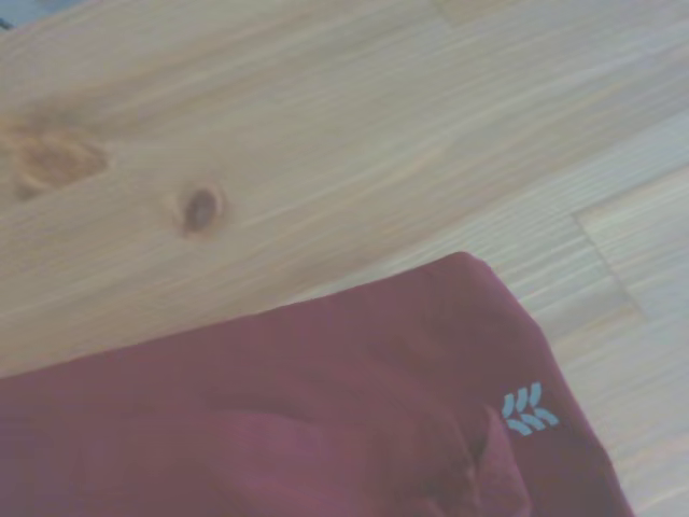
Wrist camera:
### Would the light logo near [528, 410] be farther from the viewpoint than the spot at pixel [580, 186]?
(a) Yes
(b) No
(b) No

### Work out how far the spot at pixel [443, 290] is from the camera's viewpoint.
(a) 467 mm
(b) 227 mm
(b) 227 mm

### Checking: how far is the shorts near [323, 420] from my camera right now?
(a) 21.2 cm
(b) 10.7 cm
(a) 21.2 cm

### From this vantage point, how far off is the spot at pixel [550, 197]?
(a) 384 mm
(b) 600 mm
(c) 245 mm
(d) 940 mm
(c) 245 mm

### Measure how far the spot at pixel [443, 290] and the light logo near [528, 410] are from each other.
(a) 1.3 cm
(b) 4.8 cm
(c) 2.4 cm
(b) 4.8 cm

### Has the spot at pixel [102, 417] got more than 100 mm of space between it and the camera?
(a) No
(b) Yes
(b) Yes

